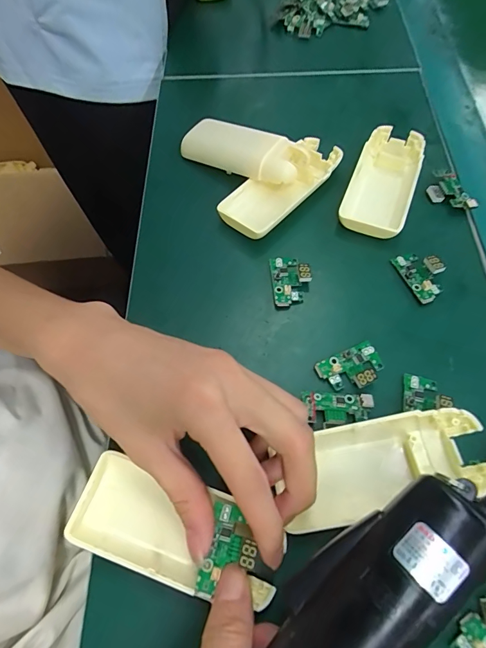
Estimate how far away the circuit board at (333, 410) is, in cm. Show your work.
Endpoints: (301, 399), (373, 401)
Actual size ≈ 4.2 cm
Size in pixels = √((373 - 301)² + (401 - 399)²) = 72 px
Focal length ≈ 390 px
Depth = focal length · actual size / size in pixels = 390 · 4.2 / 72 = 22.8 cm
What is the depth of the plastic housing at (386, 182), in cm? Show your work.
Endpoints: (411, 130), (375, 238)
Actual size ≈ 8.7 cm
Size in pixels = √((411 - 375)² + (238 - 130)²) = 114 px
Depth = focal length · actual size / size in pixels = 390 · 8.7 / 114 = 29.8 cm
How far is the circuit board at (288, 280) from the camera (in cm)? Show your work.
Endpoints: (285, 258), (285, 308)
Actual size ≈ 3.4 cm
Size in pixels = 308 - 258 = 50 px
Depth = focal length · actual size / size in pixels = 390 · 3.4 / 50 = 26.5 cm
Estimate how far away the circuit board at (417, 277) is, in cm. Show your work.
Endpoints: (392, 266), (445, 266)
Actual size ≈ 3.7 cm
Size in pixels = 445 - 392 = 53 px
Depth = focal length · actual size / size in pixels = 390 · 3.7 / 53 = 27.2 cm
